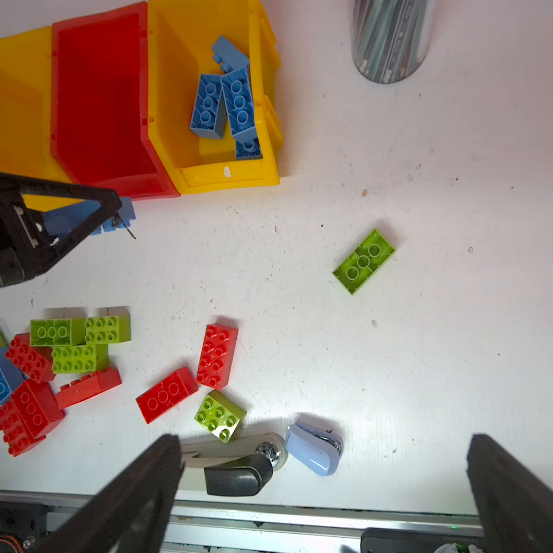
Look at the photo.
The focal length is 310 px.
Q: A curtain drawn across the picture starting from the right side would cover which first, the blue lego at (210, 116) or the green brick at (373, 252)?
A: the green brick
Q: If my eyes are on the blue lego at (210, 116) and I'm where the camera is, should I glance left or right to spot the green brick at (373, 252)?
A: right
